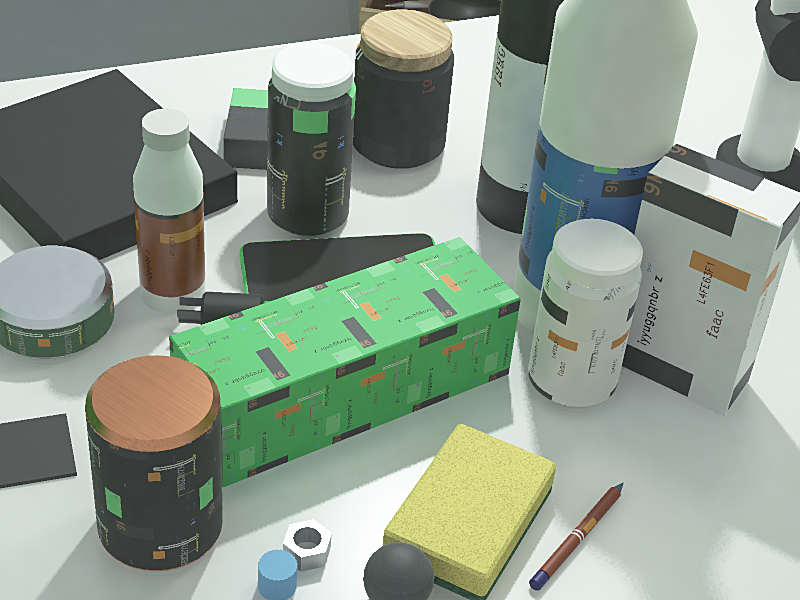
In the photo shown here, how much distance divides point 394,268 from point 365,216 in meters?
0.161

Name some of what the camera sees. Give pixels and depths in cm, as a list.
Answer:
- nut (312, 536): 88.6 cm
- pen (575, 538): 89.6 cm

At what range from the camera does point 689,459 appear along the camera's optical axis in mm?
963

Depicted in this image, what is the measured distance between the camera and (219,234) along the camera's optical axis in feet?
3.622

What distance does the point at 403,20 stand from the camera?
3.770ft

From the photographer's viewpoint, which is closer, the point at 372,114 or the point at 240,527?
the point at 240,527

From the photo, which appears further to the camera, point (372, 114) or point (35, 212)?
point (372, 114)

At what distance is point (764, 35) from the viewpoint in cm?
108.5

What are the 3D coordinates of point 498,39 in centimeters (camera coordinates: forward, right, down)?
(105.2, 7.0, -18.4)

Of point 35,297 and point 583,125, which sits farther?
point 35,297

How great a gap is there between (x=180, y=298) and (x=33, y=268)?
0.332ft

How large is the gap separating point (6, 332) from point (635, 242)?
0.414m

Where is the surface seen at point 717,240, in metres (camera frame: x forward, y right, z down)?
(0.919, 0.196, -0.037)

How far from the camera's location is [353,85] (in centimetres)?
105.5

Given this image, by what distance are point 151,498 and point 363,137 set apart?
437mm

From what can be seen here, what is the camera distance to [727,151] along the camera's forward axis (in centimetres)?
116.9

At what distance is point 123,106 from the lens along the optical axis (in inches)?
45.98

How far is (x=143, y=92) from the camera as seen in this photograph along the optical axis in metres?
1.184
